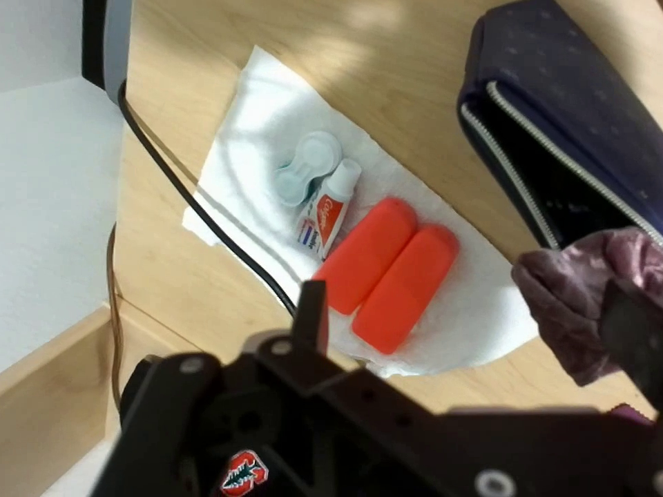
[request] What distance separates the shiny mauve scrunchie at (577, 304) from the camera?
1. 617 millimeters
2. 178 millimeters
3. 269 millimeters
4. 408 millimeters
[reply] 2. 178 millimeters
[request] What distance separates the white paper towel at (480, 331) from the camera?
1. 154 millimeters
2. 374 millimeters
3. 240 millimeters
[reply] 2. 374 millimeters
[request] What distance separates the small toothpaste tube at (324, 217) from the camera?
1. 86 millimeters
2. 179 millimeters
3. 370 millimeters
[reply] 3. 370 millimeters
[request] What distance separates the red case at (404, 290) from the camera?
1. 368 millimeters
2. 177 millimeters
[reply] 1. 368 millimeters
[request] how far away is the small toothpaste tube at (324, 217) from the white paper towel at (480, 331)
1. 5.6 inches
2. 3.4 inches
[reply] 1. 5.6 inches
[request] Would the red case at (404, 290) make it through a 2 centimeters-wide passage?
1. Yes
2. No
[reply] 2. No
